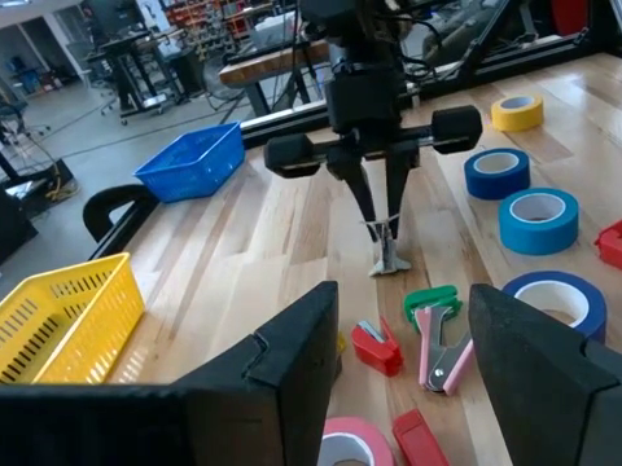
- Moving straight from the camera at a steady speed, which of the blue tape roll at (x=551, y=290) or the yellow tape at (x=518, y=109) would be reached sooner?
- The blue tape roll
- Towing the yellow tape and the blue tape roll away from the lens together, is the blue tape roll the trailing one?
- Yes
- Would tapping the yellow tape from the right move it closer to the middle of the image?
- Yes
